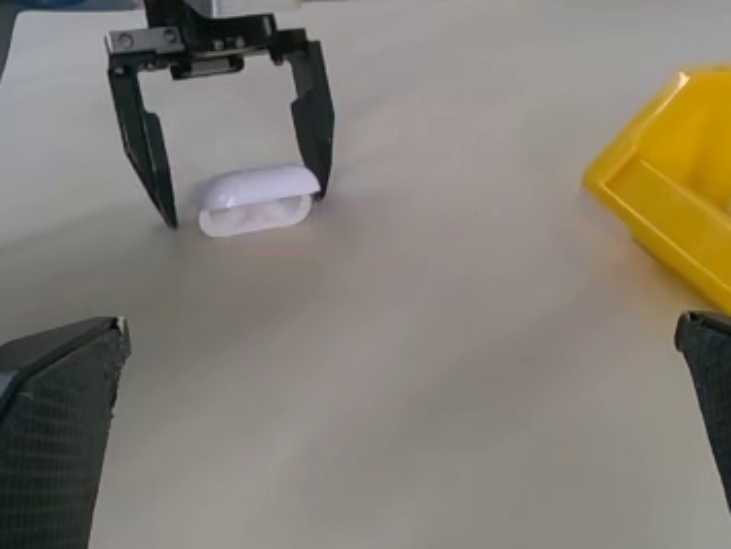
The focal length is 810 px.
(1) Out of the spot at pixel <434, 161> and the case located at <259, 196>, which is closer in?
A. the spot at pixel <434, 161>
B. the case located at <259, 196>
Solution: B
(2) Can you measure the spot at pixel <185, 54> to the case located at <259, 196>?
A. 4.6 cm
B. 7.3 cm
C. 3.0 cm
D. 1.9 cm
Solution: B
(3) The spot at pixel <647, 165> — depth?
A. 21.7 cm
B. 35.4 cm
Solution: B
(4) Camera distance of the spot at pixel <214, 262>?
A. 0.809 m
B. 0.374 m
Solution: B
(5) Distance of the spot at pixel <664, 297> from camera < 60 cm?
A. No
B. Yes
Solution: B
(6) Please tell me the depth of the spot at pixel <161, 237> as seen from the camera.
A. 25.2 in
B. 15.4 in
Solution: B
